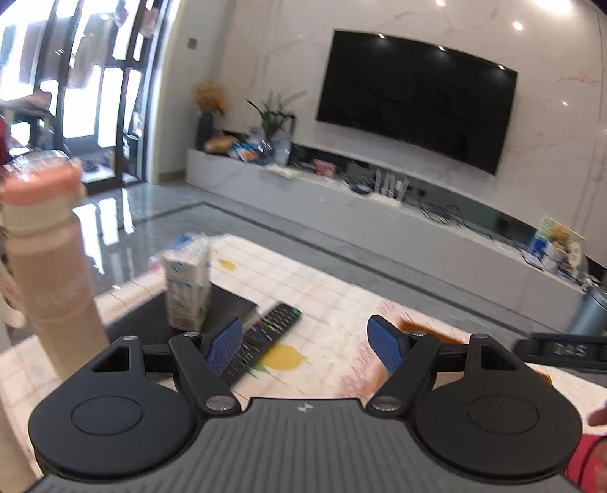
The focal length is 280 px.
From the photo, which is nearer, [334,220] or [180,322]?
[180,322]

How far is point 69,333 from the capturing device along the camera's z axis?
173 mm

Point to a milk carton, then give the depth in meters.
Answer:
(187,284), 0.307 meters

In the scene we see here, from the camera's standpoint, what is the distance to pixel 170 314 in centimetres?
33.2

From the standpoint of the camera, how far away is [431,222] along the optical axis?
149.9cm

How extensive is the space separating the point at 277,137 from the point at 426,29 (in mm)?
1331

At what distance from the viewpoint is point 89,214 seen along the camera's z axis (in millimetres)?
1537

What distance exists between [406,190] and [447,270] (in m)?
0.58

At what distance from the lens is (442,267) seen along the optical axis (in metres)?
1.52

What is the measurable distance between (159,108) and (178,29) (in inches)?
28.00

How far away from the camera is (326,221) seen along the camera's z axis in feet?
5.85

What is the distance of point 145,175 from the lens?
7.104ft

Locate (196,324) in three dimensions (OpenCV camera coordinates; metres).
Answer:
(-0.136, 0.091, 0.335)

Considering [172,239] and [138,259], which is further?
[172,239]

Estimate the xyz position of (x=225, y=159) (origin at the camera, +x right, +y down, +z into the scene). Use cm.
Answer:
(-58.3, -70.6, 200.8)

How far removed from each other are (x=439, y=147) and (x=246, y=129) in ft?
4.87

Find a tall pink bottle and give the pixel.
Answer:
(52,273)

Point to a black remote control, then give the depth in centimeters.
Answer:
(265, 341), 36.1 centimeters

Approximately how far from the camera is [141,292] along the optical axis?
1.283 ft

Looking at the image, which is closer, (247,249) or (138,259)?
(247,249)

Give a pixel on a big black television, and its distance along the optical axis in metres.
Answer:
[414,99], 1.403 metres
